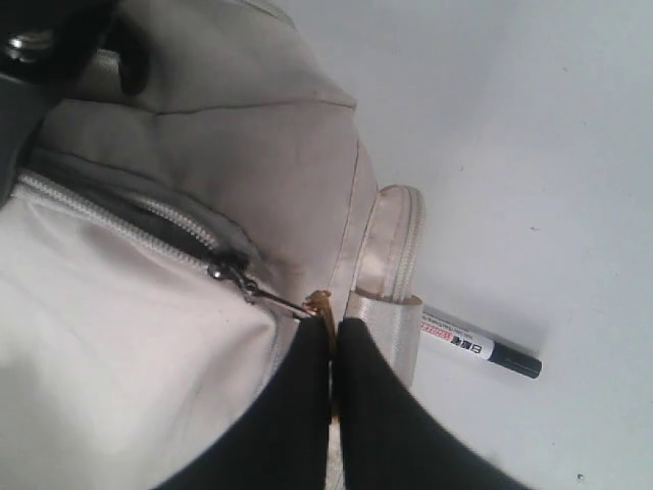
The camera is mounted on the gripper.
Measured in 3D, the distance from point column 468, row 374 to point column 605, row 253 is 12.6 cm.
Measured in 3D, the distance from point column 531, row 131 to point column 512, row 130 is 1.3 cm.
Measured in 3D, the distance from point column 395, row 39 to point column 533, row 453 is 30.8 cm.
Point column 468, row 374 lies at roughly 35.0 cm from the camera.
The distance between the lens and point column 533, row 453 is 34.3 cm.
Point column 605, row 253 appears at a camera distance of 35.1 cm.
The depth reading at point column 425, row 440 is 6.9 cm.
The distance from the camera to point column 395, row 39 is 37.7 cm.
